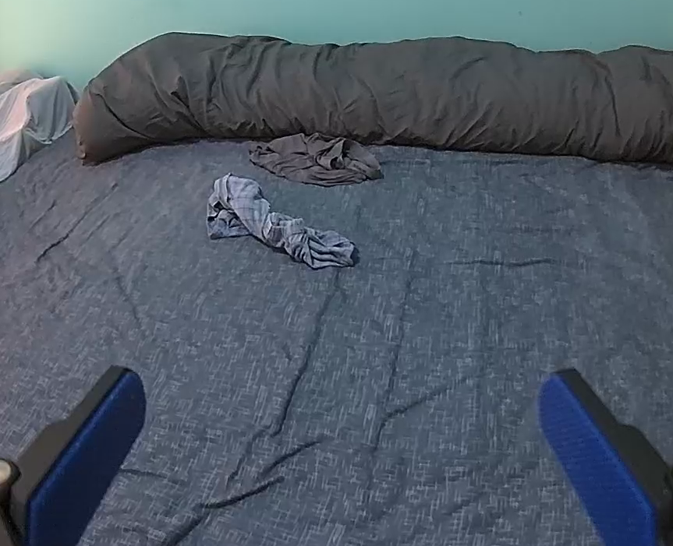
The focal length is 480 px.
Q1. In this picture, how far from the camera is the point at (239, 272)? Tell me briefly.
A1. Roughly 734 mm from the viewpoint.

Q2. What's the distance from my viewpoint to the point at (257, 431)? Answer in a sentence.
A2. The camera is 516 mm from the point at (257, 431).

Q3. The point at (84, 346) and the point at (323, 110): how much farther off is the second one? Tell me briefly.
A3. About 382 mm.

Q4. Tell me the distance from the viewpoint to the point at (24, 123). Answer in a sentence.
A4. It's roughly 1163 mm from the lens.

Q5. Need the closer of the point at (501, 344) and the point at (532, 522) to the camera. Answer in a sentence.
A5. The point at (532, 522) sits closer.

